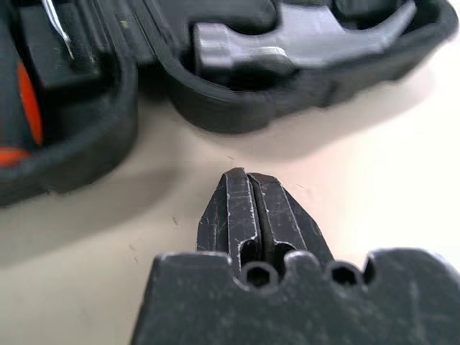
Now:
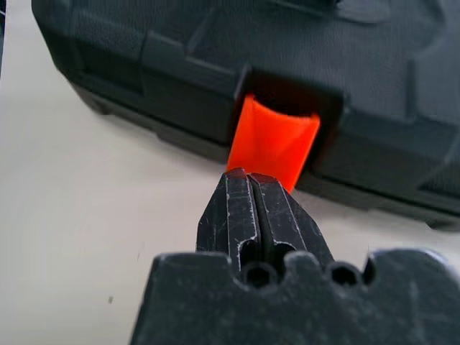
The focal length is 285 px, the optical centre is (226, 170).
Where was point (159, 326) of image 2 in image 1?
on the gripper
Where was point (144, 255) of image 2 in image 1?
out of view
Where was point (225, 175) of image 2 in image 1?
on the gripper
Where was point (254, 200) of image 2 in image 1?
on the gripper
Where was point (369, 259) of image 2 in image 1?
on the gripper
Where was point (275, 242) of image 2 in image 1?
on the gripper
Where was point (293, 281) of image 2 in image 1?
on the gripper
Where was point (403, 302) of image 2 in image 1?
on the gripper
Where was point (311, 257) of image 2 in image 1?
on the gripper
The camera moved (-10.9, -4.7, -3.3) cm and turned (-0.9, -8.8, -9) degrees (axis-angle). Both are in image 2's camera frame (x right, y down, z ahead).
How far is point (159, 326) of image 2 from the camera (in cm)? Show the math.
In image 1: it moves with the camera, so can't triangulate
Depth ~ 3.8 cm
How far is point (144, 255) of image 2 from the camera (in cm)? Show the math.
In image 1: out of view, so can't triangulate
Depth ~ 12.7 cm
